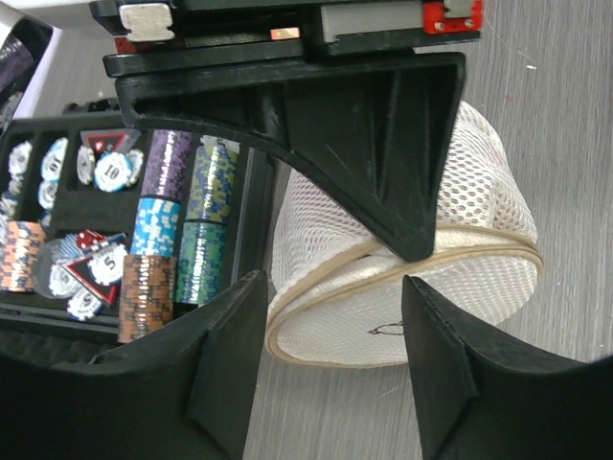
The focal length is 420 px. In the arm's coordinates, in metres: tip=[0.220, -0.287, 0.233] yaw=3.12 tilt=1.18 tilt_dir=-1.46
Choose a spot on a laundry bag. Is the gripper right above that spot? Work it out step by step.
Laundry bag: pixel (335, 307)
Where the gripper would land: (354, 292)
Offset right in the picture ≈ -0.014 m
Offset up in the picture ≈ -0.004 m
Picture right, in the arm's axes = (cos(yaw), sin(yaw)) = (cos(3.12), sin(3.12)) = (-1.000, 0.022)
Picture up, in the arm's axes = (-sin(yaw), cos(yaw)) = (-0.022, -1.000)
Move = offset right × picture right + offset up × picture up = -0.014 × (-1.000, 0.022) + (-0.004) × (-0.022, -1.000) = (0.014, 0.004) m
Goal = tip + move = (0.220, -0.287) + (0.014, 0.004) = (0.234, -0.283) m
Distance to move = √(0.014² + 0.004²) = 0.015 m
Lined up (within 0.02 m)? 0.015 < 0.02, so yes
